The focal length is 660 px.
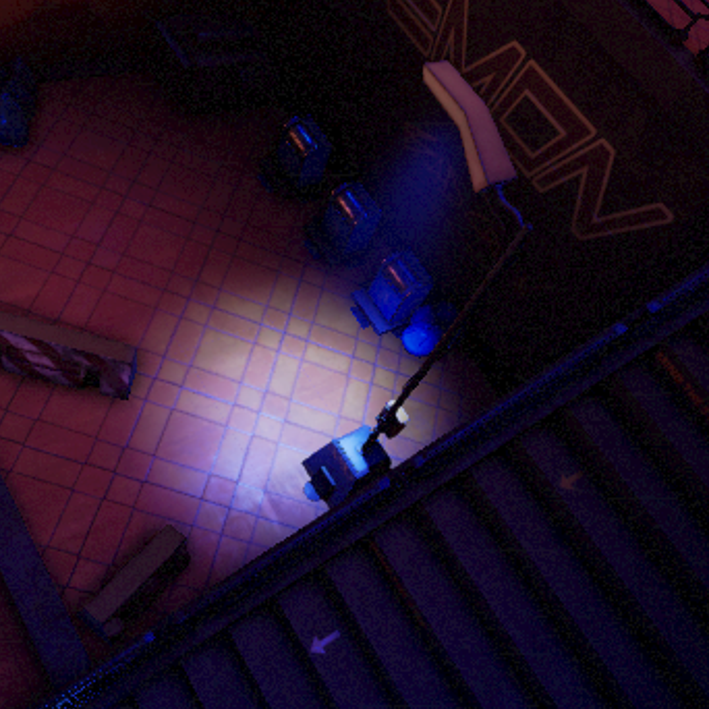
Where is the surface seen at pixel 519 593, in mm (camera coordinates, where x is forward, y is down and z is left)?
(7636, 2869, -1956)

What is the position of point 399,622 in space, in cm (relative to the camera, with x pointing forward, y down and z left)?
(773, 327, -54)

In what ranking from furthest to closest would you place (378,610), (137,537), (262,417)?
(262,417) → (137,537) → (378,610)

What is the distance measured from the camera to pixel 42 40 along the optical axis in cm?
1352

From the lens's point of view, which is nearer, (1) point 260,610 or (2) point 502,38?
(1) point 260,610

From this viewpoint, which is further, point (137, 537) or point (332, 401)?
point (332, 401)

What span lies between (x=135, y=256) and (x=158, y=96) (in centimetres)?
440

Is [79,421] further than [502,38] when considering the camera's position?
No

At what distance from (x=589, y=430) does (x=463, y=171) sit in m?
6.19

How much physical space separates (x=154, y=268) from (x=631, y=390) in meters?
8.18

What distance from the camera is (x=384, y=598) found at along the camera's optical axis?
7.84 m

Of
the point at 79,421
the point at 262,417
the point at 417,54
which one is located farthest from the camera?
the point at 417,54

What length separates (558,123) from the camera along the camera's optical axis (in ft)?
34.8

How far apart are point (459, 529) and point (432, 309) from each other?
5.67 metres

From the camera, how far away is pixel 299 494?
10.4 m

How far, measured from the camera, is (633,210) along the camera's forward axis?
1002 centimetres

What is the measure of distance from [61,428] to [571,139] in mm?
8824

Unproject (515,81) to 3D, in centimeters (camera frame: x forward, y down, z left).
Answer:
(1102, -422, -252)

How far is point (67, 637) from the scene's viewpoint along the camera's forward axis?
816 centimetres

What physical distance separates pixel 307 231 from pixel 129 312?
13.2 feet

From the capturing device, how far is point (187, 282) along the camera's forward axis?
12030 millimetres

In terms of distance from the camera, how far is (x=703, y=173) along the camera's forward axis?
29.8ft

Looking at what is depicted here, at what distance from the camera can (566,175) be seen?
10736mm
